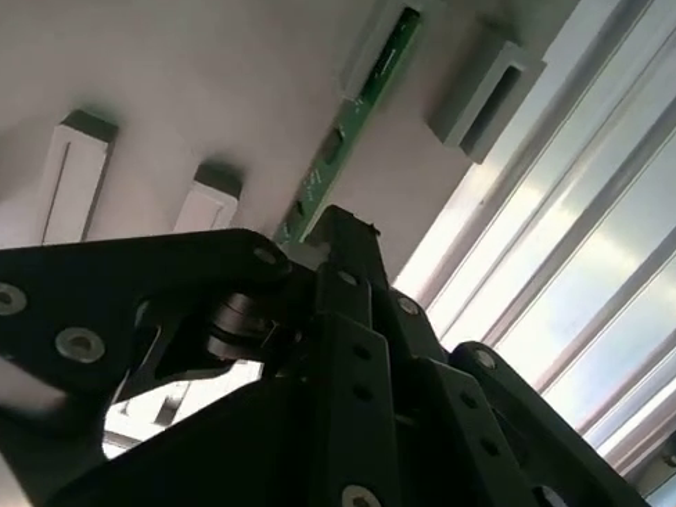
Q1. I want to know how far pixel (x=125, y=284) is from the camera. (in millimetres)
A1. 87mm

Q2. Say the depth of pixel (x=96, y=51). (in millimetres)
A2. 175mm

Q3. What distance is pixel (x=636, y=467) from the camera at? (in millimetres)
A3. 303mm

